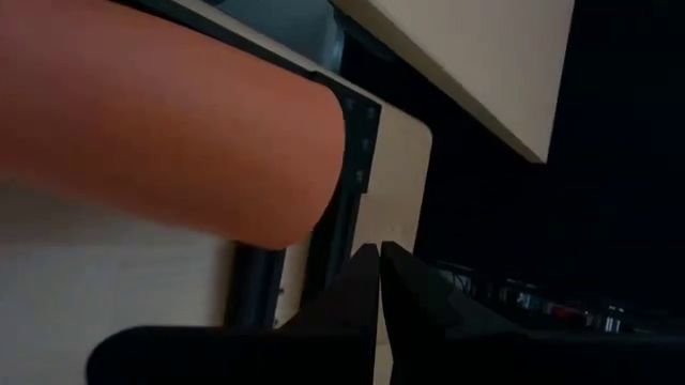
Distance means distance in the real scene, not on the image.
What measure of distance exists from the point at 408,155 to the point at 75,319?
0.813 feet

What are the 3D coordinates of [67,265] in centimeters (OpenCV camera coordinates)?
(-11.3, 2.9, 13.9)

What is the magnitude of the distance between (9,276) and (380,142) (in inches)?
8.74

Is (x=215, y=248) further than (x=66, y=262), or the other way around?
(x=215, y=248)

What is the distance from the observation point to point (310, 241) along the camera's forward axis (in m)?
0.223

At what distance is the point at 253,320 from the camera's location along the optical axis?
191 mm

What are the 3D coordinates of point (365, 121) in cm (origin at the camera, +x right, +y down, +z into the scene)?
(1.3, -5.1, 24.3)

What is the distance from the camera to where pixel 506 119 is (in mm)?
429

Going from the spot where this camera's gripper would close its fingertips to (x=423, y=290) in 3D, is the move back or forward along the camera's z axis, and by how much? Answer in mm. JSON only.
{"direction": "back", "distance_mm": 38}

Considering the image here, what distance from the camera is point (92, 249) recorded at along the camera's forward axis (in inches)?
5.69

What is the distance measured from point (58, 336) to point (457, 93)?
0.349m

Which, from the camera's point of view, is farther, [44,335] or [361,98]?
[361,98]

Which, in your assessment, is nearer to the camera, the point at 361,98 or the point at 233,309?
the point at 233,309

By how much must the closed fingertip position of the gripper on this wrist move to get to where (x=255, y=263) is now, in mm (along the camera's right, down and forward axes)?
(-61, 19, 81)

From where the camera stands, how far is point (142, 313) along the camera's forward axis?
0.527 feet

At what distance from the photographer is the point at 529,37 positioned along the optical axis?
0.468 metres

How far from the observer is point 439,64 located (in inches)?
11.81

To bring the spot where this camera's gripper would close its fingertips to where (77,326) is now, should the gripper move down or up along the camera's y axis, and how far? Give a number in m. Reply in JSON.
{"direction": "down", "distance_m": 0.036}

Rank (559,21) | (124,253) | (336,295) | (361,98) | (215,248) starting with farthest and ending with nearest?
(559,21) → (361,98) → (215,248) → (124,253) → (336,295)

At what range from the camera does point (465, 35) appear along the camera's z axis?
1.081 feet

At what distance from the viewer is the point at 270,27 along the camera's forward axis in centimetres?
19.1

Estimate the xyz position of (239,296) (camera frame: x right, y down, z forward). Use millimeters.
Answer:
(-59, 56, 190)

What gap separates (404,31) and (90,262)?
24.0cm

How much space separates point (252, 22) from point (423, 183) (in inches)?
8.15

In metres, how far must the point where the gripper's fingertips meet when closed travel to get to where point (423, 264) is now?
0.024

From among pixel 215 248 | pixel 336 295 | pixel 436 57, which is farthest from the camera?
pixel 436 57

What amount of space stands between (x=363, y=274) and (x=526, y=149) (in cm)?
51.8
